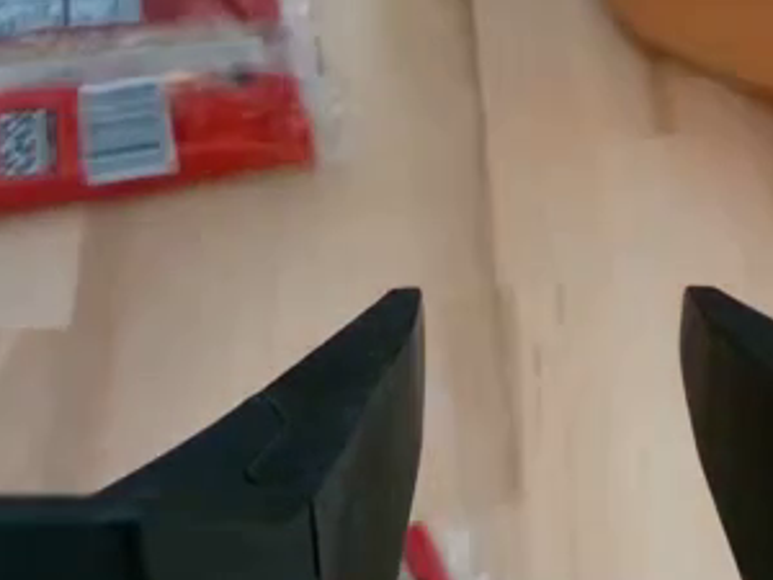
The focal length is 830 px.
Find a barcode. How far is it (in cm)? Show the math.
Pixel: (119, 106)
Endpoints: (82, 137), (171, 125)
Size in the image = sqrt((171 - 82)**2 + (137 - 125)**2) = 90 px
True size ~ 2.8 cm
Depth = focal length * true size / size in the image = 830 * 2.8 / 90 = 25.8 cm
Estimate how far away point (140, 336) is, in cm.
26.0
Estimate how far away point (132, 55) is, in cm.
29.5
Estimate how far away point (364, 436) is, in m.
0.071
